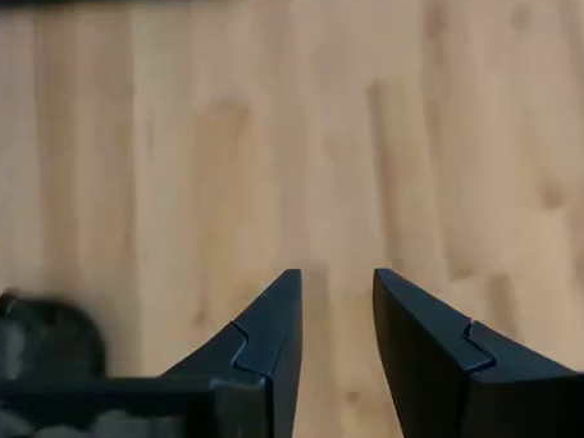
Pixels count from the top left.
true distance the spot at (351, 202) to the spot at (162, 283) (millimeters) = 147
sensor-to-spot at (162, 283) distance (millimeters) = 299
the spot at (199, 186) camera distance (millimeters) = 308
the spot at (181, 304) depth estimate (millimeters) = 296
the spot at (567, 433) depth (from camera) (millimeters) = 39
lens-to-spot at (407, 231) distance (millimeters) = 298
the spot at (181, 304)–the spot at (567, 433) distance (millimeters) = 281
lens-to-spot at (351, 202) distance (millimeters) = 303
